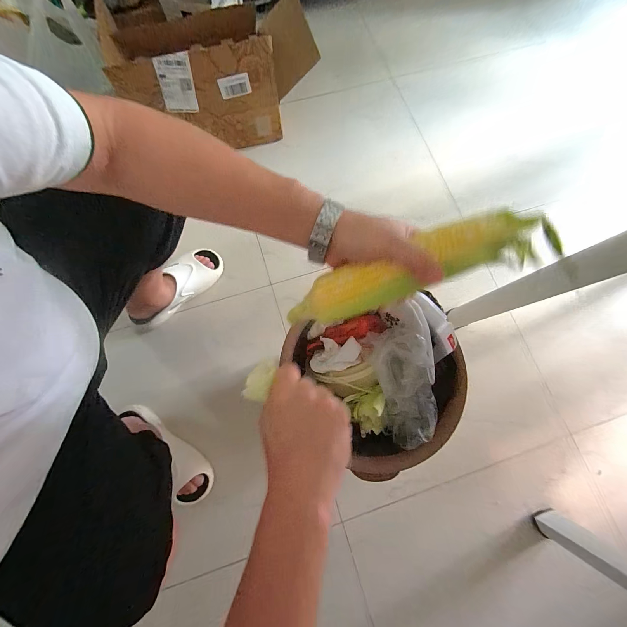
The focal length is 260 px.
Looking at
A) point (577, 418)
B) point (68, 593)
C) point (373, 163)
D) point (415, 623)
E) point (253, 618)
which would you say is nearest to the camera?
point (253, 618)

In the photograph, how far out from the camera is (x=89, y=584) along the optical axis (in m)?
0.263

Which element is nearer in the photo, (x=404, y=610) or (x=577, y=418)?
(x=404, y=610)

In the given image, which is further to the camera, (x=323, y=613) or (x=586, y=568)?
(x=586, y=568)

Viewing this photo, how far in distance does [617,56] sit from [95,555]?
6.508ft

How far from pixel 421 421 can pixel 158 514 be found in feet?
1.218

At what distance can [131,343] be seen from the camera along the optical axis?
68.7 centimetres

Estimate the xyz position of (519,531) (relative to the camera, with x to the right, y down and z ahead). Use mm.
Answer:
(470, 498, 604)

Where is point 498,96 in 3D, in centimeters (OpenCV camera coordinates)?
(58.5, -68.8, 83.8)

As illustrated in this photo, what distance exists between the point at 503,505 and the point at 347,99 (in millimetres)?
1257

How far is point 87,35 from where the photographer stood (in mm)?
731

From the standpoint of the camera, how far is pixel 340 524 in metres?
0.609

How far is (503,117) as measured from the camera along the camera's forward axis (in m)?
0.846

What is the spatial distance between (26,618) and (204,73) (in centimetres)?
92.9

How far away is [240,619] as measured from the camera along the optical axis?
0.622ft

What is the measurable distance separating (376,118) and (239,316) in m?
0.812

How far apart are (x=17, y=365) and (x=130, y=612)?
25.1 cm

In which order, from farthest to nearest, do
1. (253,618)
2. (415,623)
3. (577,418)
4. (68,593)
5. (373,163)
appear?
(373,163), (577,418), (415,623), (68,593), (253,618)

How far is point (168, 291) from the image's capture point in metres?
0.633

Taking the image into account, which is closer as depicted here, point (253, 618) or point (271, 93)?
point (253, 618)

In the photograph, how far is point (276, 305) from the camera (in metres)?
0.728

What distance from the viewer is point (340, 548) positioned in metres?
0.605

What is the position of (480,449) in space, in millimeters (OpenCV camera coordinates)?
(410, 333, 649)
